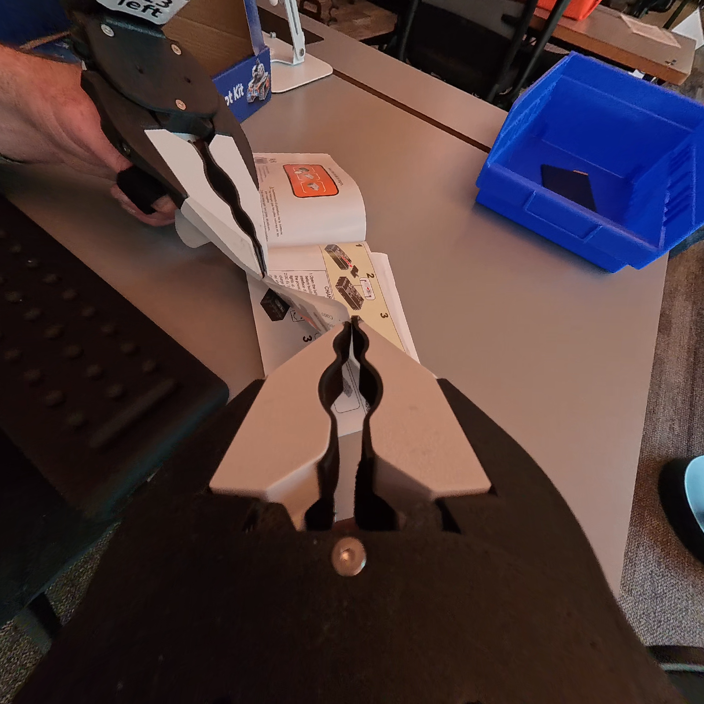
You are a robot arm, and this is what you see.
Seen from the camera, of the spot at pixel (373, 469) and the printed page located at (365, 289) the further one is the printed page located at (365, 289).
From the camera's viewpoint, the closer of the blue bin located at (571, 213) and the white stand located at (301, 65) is the blue bin.
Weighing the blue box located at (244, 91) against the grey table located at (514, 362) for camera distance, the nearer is the grey table.
